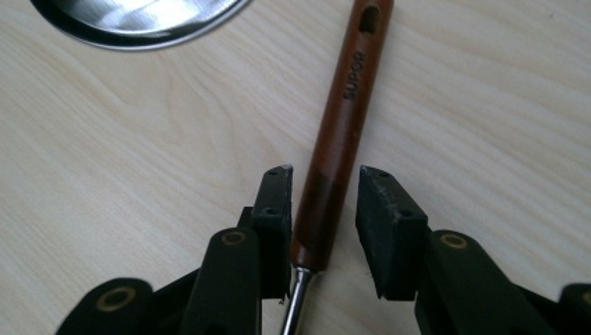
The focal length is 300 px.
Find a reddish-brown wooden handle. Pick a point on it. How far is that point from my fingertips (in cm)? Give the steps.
Where the fingertips would meet: pixel (318, 185), depth ≈ 11.2 cm
Reddish-brown wooden handle: pixel (340, 126), depth ≈ 12.5 cm
Ahead = object depth − fingertip depth = 12.5 − 11.2 = 1.3 cm
Right of the fingertips ≈ 1.0 cm
Down from the fingertips ≈ -2.3 cm
Distance = √(ahead² + right² + down²) = √(1.3² + 1.0² + (-2.3)²) = 2.8 cm
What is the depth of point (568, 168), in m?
0.126
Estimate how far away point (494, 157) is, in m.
0.130
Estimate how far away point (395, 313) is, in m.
0.122
